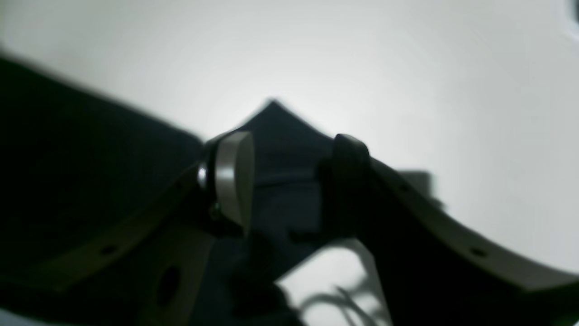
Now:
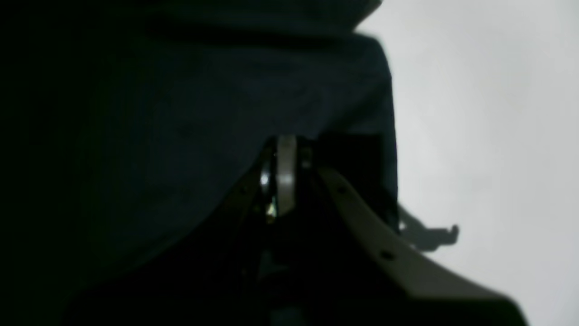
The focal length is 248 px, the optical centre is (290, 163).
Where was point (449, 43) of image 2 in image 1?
[450, 180]
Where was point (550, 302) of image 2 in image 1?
out of view
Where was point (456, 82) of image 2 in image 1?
[454, 203]
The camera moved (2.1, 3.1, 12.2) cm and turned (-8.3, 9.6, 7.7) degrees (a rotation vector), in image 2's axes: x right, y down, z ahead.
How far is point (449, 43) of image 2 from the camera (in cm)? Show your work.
Match in image 1: (450, 180)
Lens distortion: small
With the camera's turn undone = (450, 180) rotated by (8.3, -9.6, -7.7) degrees = (396, 127)
Disparity in y = 127 − 43 = 84 px
Pixels from centre = 127 − 163 = -36 px
Depth = (focal length × move down − pixels from centre × move ahead) / disparity = (248 × 3.1 − (-36) × 12.2) / 84 = (768.8 − (-439.2)) / 84 = 1208 / 84 = 14.4 cm
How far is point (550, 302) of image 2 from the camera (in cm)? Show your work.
Match in image 1: out of view, so can't triangulate
Depth by eye ≈ 17.2 cm
